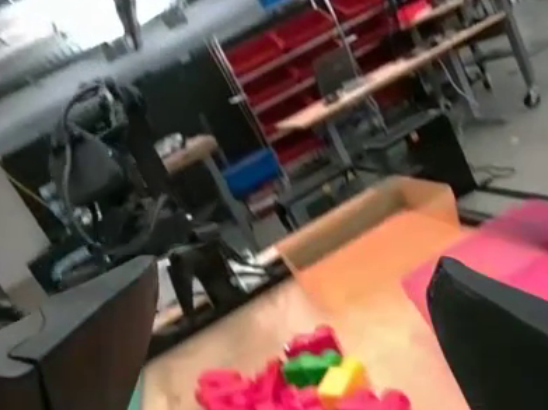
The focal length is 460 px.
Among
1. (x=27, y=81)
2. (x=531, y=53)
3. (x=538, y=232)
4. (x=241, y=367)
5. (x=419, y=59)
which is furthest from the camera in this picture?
(x=27, y=81)

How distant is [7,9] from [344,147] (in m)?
3.14

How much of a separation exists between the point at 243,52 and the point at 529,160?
9.319ft

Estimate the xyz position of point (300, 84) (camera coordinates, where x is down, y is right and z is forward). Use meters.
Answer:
(-1.228, 0.266, 4.613)

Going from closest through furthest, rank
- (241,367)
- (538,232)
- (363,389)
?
1. (363,389)
2. (538,232)
3. (241,367)

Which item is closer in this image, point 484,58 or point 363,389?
point 363,389

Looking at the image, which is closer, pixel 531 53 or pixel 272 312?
pixel 272 312

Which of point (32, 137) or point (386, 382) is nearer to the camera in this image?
point (386, 382)

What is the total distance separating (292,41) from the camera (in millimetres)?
4565

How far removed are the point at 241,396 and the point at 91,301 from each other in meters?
0.48

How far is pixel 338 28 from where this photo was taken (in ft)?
15.15

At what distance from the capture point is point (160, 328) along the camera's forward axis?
790 mm

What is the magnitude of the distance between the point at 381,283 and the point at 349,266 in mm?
84

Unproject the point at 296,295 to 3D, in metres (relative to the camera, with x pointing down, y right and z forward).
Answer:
(0.147, 0.035, 0.741)

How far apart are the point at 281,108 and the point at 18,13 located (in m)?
2.56

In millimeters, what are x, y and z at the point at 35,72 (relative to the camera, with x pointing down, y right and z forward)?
(-1362, -2440, 4483)

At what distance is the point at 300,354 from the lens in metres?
0.54

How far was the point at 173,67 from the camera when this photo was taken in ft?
14.95

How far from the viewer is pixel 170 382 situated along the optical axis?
67.8 centimetres

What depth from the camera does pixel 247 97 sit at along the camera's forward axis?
4.56 m

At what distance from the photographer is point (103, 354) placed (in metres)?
0.07

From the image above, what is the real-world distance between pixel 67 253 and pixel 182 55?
272.0 cm

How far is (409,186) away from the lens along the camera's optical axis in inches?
30.52
